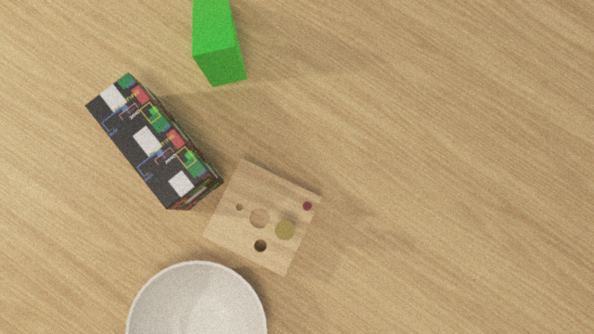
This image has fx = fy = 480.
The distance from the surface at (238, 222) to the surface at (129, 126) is 0.152 metres.
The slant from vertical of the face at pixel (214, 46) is 48 degrees.
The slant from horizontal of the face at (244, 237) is 0 degrees.
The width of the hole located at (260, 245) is 0.014 metres.
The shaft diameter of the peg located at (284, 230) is 0.020 metres.
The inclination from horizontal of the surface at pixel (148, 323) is 49 degrees.
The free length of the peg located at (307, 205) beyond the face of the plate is 0.014 metres.
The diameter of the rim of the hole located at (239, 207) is 0.008 metres.
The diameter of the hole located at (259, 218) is 0.022 metres.
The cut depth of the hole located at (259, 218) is 0.011 metres.
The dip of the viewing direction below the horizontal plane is 84 degrees.
